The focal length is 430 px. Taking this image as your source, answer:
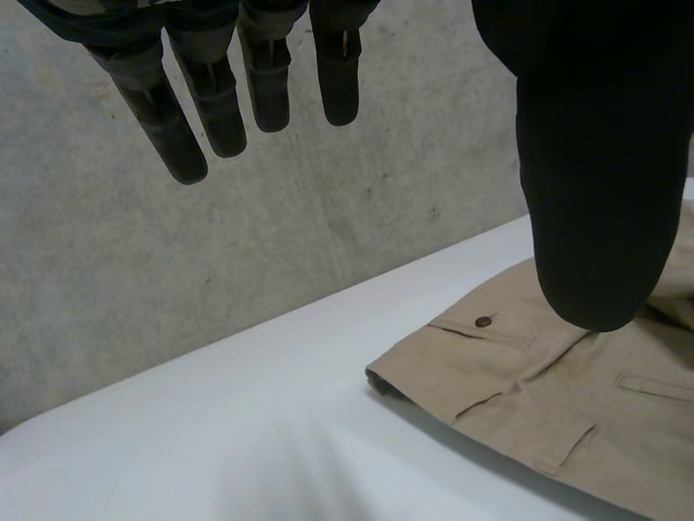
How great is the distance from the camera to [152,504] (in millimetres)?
356

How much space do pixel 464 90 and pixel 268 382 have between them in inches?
24.41

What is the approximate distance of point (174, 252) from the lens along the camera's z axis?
66.2cm

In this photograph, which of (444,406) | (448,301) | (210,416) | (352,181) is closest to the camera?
(444,406)

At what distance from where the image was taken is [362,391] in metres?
0.434

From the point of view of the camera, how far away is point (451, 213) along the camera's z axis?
81.2cm

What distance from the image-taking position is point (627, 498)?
231 mm

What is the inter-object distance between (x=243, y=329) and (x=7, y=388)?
344 millimetres

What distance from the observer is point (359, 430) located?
0.374m

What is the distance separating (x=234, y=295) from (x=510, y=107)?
0.627m

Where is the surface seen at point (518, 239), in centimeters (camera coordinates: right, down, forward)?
(30.3, -4.4, 75.3)

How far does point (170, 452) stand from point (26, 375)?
35.7cm

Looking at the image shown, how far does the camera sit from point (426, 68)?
29.57 inches

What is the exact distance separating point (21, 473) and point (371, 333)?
0.437 metres

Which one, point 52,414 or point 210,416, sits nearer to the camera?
point 210,416

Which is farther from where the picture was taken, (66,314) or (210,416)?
(66,314)

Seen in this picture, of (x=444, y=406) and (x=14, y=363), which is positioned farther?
(x=14, y=363)

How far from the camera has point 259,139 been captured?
0.677 meters

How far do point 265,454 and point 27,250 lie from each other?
0.479 meters

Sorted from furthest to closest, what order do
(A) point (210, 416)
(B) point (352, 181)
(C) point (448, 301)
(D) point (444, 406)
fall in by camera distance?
1. (B) point (352, 181)
2. (C) point (448, 301)
3. (A) point (210, 416)
4. (D) point (444, 406)

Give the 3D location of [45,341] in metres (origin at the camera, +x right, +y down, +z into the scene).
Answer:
(-0.447, 0.114, 0.622)

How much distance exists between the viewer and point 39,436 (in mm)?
559

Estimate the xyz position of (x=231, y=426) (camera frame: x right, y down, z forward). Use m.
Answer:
(-0.120, 0.166, 0.436)
